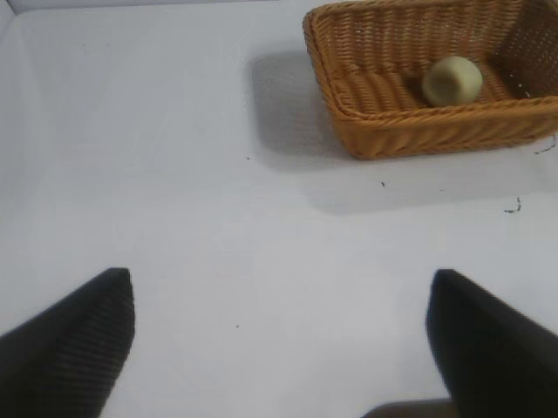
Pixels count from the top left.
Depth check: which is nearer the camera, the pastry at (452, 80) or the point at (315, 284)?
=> The point at (315, 284) is in front.
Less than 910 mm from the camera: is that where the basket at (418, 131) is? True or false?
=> True
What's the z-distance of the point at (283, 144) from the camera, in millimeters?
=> Approximately 450 mm.
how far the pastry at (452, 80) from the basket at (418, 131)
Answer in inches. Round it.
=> They're about 4 in apart.
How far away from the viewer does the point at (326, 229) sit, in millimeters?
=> The depth is 388 mm.
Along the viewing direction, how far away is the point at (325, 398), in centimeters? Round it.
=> I'd estimate 31 cm.
